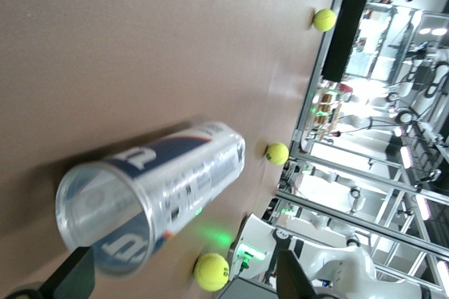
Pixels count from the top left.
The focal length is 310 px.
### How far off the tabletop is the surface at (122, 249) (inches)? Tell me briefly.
It's 1.9 inches up.

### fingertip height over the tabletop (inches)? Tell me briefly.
I'd estimate 3.9 inches.

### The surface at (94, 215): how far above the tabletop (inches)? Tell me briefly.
Its height is 1.0 inches.

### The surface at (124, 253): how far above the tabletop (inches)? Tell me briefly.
It's 2.0 inches up.

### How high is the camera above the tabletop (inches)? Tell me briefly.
The camera is at 5.7 inches.

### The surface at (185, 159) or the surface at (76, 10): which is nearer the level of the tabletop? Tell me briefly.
The surface at (76, 10) is lower.

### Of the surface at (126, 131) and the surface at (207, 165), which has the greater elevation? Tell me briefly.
It's the surface at (207, 165).

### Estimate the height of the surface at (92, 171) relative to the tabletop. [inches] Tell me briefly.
It's 0.7 inches up.

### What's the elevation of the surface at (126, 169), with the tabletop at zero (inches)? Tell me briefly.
It's 1.5 inches up.

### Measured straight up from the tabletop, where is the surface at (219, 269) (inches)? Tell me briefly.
Its height is 1.8 inches.

